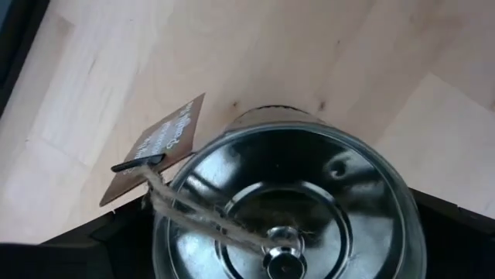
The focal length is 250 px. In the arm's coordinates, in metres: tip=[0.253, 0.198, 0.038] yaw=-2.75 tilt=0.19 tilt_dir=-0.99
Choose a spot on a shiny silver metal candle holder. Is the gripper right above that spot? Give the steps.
Shiny silver metal candle holder: pixel (290, 197)
Going straight down, the gripper lands at: (272, 186)
Gap right in the image ≈ 0.003 m
Gap up in the image ≈ 0.008 m (measured parallel to the ground, though from here the point appears below the landing spot)
Image right, in the arm's axes = (cos(yaw), sin(yaw)) = (cos(-2.75), sin(-2.75)) = (-0.924, -0.382)
Image up, in the arm's axes = (-sin(yaw), cos(yaw)) = (0.382, -0.924)
Move = gap right · image right + gap up · image up = 0.003 · (-0.924, -0.382) + 0.008 · (0.382, -0.924) = (0.000, -0.009) m
Goal = tip + move = (0.253, 0.198) + (0.000, -0.009) = (0.253, 0.189) m
Length of the move = √(0.000² + (-0.009)²) = 0.009 m
Lined up (within 0.02 m)? 0.009 < 0.02, so yes
